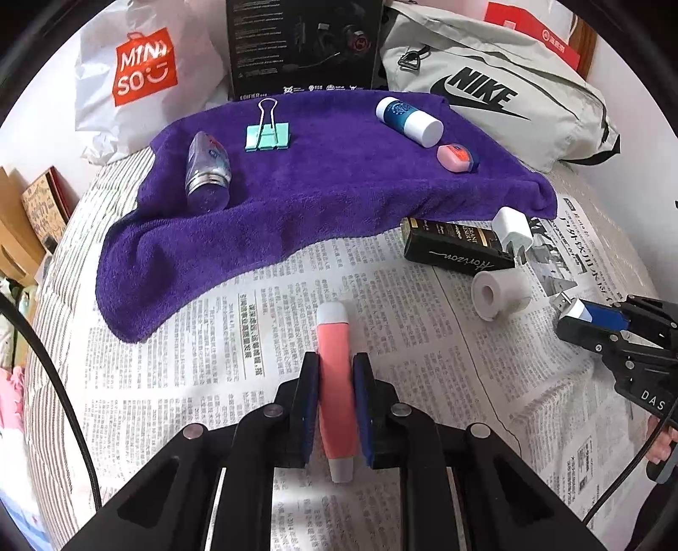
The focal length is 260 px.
more distant of point (216, 164) / point (391, 368): Point (216, 164).
3D dist point (359, 147) to point (324, 76): 0.19 metres.
sensor-to-point (195, 257) distance: 0.13 metres.
